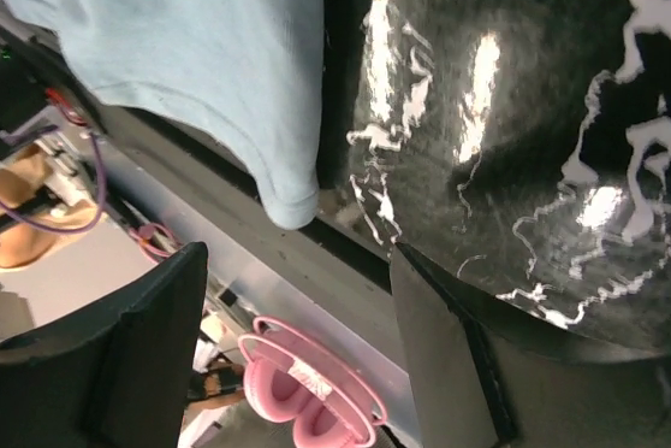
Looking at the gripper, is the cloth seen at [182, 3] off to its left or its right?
left
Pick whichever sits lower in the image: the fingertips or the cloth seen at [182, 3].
the fingertips
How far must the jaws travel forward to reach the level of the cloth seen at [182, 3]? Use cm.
6.6 centimeters
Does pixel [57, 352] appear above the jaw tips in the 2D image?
no
